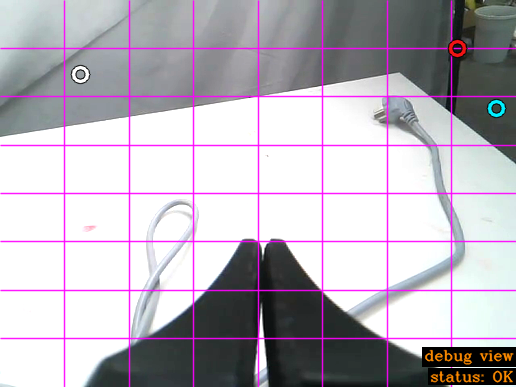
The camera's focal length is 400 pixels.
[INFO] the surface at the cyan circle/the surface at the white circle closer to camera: the surface at the white circle
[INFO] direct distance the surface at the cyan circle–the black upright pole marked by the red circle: 1411 millimetres
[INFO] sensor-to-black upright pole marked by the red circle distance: 927 millimetres
